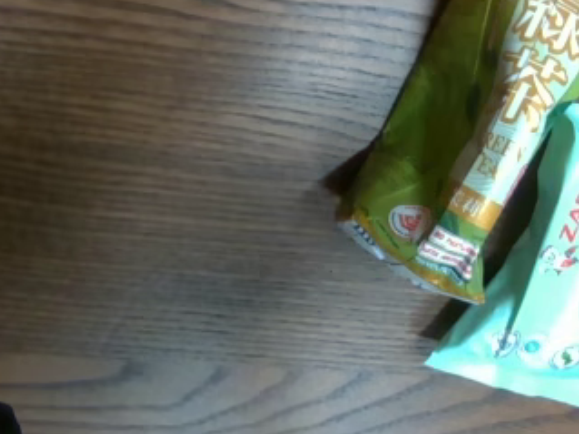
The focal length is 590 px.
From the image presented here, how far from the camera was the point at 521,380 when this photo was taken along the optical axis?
9.40 inches

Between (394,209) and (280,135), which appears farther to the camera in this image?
(280,135)

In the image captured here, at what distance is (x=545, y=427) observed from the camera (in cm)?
27.3

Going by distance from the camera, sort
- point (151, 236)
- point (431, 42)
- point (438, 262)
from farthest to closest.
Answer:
point (151, 236) > point (431, 42) > point (438, 262)

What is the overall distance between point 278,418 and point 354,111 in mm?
139

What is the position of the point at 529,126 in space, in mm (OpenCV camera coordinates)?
(70, -27, 169)

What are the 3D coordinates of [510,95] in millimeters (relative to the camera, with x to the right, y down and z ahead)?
(65, -36, 170)

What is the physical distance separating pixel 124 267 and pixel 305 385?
9.3 centimetres

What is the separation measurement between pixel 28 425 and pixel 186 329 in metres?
0.082

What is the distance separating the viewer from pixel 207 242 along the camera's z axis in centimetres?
23.9

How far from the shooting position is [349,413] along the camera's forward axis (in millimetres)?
264

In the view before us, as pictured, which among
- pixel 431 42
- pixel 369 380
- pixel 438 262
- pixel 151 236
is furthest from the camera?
pixel 369 380

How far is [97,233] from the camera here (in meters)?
0.236

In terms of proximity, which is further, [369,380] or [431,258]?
[369,380]

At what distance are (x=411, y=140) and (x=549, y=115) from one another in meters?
0.048

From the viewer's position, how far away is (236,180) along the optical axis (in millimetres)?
233

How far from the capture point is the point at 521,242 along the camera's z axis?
0.749 ft

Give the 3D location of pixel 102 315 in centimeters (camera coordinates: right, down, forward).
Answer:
(-7.6, 4.0, 24.5)

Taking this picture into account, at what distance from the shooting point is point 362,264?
0.804 feet

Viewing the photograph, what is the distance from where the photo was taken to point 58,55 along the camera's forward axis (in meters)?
0.217

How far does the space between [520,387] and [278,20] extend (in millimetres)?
177

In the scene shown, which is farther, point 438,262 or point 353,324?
point 353,324

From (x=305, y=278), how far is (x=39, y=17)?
0.457ft
